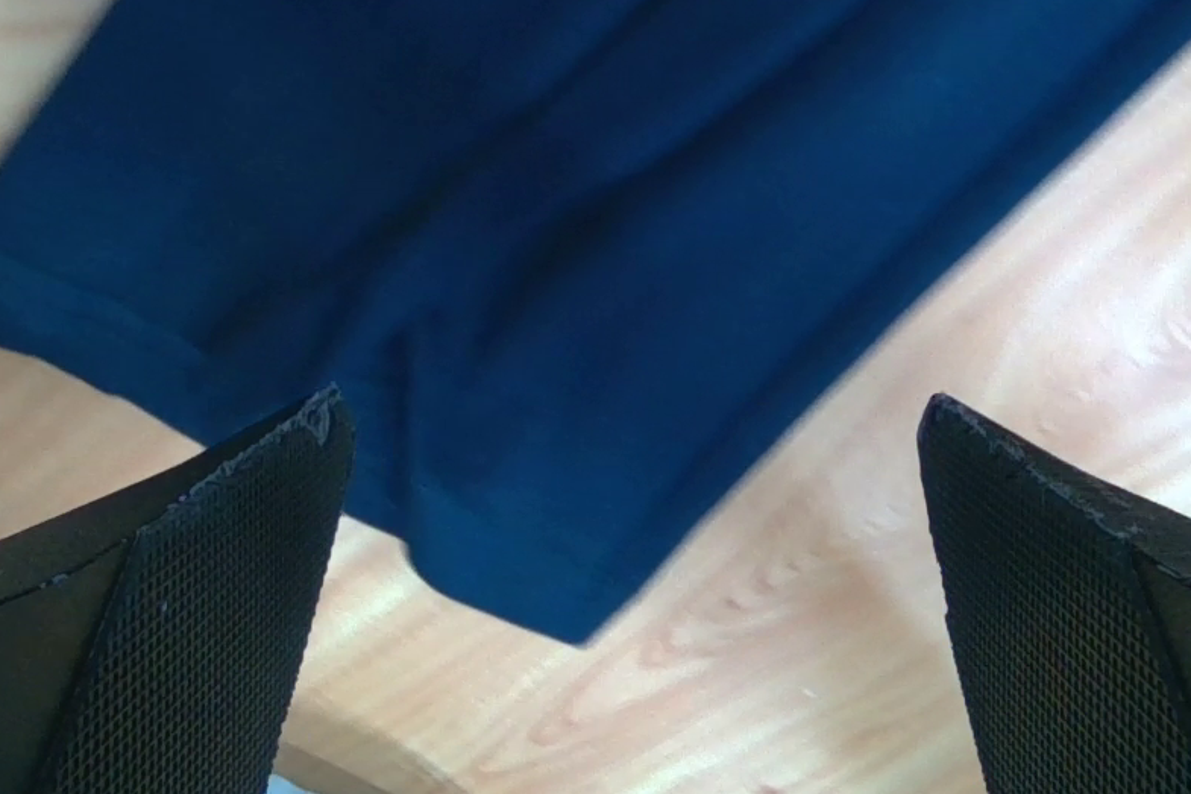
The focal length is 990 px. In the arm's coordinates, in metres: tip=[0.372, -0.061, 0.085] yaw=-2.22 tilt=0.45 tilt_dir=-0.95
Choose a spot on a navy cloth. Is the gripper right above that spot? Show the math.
Navy cloth: at (619, 31)
Spot straight below the gripper: (586, 229)
Offset right in the picture ≈ 0.007 m
Offset up in the picture ≈ 0.043 m
Picture right, in the arm's axes = (cos(yaw), sin(yaw)) = (cos(-2.22), sin(-2.22)) = (-0.605, -0.797)
Picture up, in the arm's axes = (-sin(yaw), cos(yaw)) = (0.797, -0.605)
Move = offset right * picture right + offset up * picture up = 0.007 * (-0.605, -0.797) + 0.043 * (0.797, -0.605) = (0.030, -0.032) m
New position = tip + move = (0.372, -0.061) + (0.030, -0.032) = (0.402, -0.093) m
Distance to move = sqrt(0.030^2 + (-0.032)^2) = 0.044 m
Lined up (within 0.02 m)? 0.044 >= 0.02, so no
